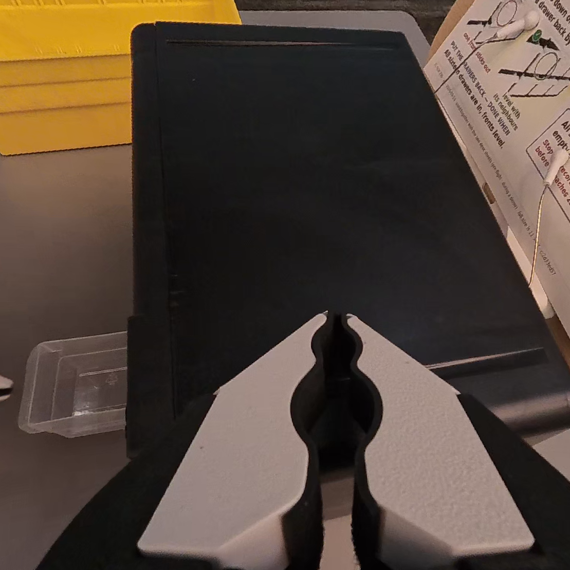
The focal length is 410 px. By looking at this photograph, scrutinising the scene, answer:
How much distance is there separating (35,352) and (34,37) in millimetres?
487

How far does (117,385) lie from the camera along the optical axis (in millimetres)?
365

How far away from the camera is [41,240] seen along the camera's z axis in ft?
1.512

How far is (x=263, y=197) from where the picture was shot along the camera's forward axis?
0.195 metres

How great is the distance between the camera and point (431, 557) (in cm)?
5.6

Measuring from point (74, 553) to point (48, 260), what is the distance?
43.1 centimetres

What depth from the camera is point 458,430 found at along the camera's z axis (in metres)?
0.078

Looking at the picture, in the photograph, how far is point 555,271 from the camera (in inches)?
9.77

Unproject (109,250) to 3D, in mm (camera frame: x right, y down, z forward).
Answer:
(-169, -28, 454)

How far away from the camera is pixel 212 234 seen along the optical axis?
182 mm

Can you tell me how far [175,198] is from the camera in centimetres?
19.4

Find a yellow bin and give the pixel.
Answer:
(73, 45)

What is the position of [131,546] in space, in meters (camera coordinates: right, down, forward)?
(-0.023, 0.041, 0.063)
